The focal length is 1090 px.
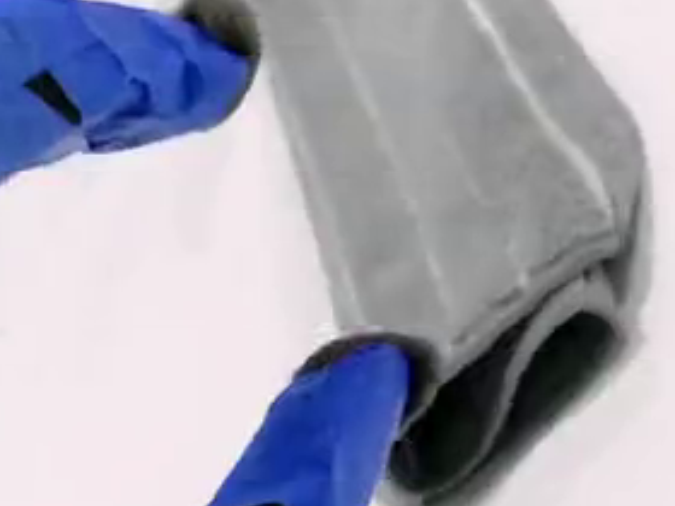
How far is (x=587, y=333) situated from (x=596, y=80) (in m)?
0.071

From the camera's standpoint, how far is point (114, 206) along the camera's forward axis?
59.3 cm

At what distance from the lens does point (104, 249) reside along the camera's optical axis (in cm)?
58.4

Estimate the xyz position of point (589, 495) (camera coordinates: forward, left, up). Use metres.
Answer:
(0.243, -0.057, -0.055)

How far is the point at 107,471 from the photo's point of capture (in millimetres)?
490

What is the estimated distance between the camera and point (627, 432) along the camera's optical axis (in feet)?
0.780

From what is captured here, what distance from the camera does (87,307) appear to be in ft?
1.887

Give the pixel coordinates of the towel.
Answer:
(423, 131)

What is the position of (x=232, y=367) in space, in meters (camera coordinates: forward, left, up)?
(0.423, 0.039, -0.044)

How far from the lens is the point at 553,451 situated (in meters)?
0.259

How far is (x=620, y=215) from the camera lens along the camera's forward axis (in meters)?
0.256

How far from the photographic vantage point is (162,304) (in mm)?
499
